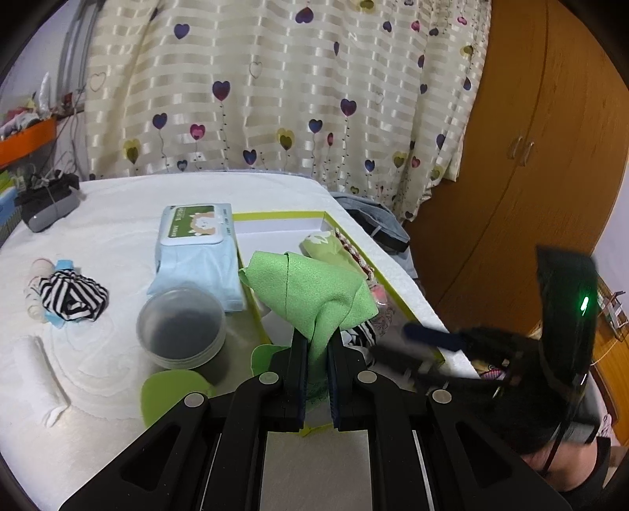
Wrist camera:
(1) distance from camera to the white textured towel-like spread at (117, 232)? Tell me briefly.
Solution: That's 27.7 cm.
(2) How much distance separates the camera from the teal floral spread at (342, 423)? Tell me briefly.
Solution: I can't see the teal floral spread here.
